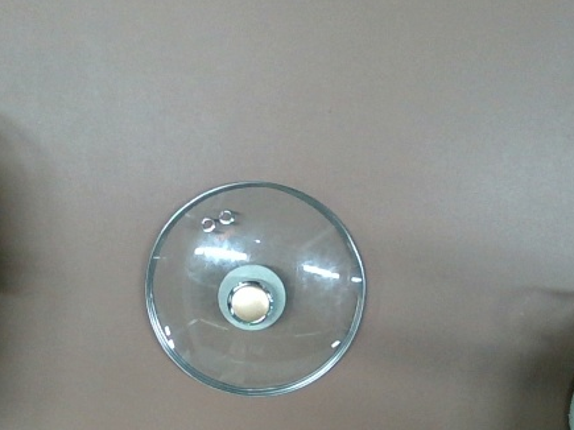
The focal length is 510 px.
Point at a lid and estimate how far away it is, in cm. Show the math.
Position in the image: (255, 278)
Endpoints: (147, 288), (364, 288)
Span in the image = 364 - 147 = 217 px
Actual span ~ 24.1 cm
Depth = focal length * actual span / span in the image = 510 * 24.1 / 217 = 56.6 cm
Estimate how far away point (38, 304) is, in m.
0.58
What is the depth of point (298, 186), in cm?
54.5
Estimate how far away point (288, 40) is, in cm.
51.7
